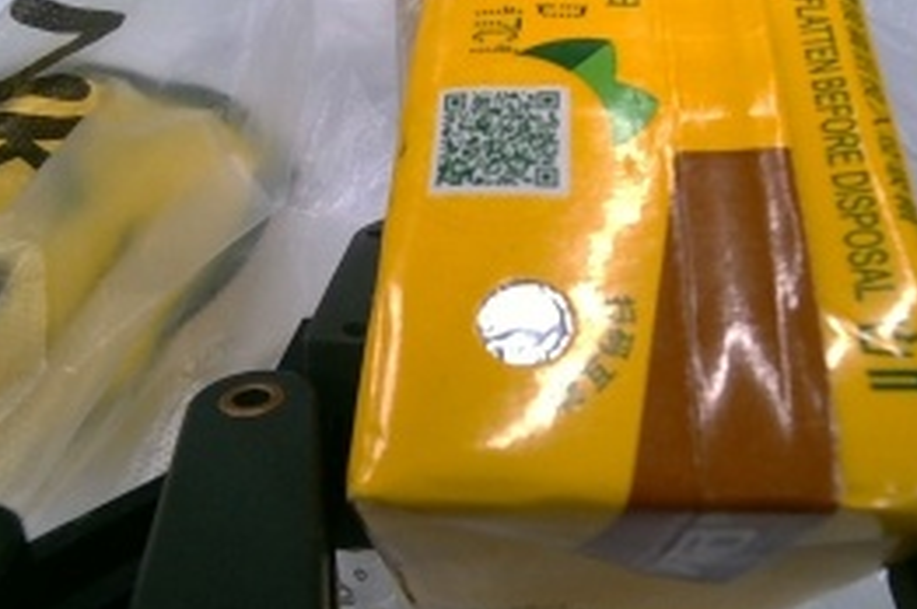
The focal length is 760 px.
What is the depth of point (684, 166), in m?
0.07
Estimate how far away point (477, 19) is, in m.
0.08
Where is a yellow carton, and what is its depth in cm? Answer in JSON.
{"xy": [677, 418], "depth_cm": 6.1}
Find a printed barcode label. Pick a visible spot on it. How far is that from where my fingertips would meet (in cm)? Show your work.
Where the fingertips would meet: pixel (569, 306), depth ~ 11.2 cm
Printed barcode label: pixel (502, 152), depth ~ 7.3 cm
Forward = object depth - fingertip depth = 7.3 - 11.2 = -3.9 cm
Right of the fingertips ~ -1.0 cm
Down from the fingertips ~ -1.7 cm
Total distance = sqrt(forward**2 + right**2 + down**2) = sqrt((-3.9)**2 + (-1.0)**2 + (-1.7)**2) = 4.4 cm
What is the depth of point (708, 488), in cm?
5.8
